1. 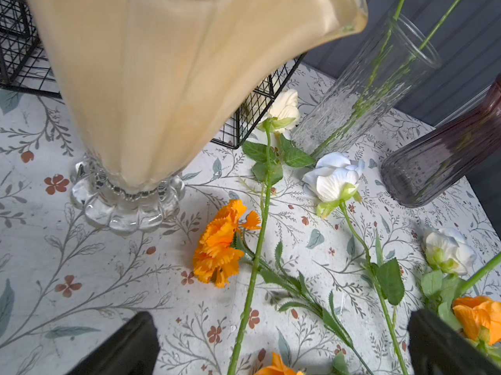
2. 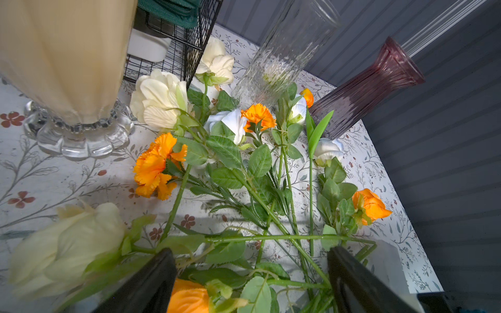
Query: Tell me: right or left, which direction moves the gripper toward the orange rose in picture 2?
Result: Right.
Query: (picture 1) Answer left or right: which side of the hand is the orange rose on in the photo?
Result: Right.
